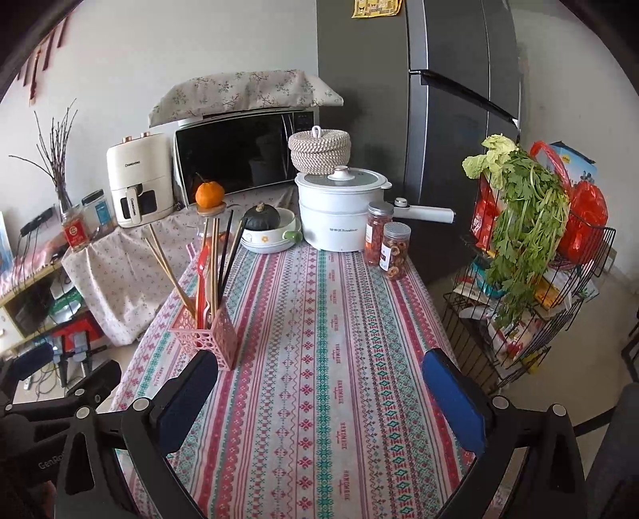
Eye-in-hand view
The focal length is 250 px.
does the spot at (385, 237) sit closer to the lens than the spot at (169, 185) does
yes
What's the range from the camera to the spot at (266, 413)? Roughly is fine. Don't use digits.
thirty centimetres
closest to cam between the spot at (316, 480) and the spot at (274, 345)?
the spot at (316, 480)
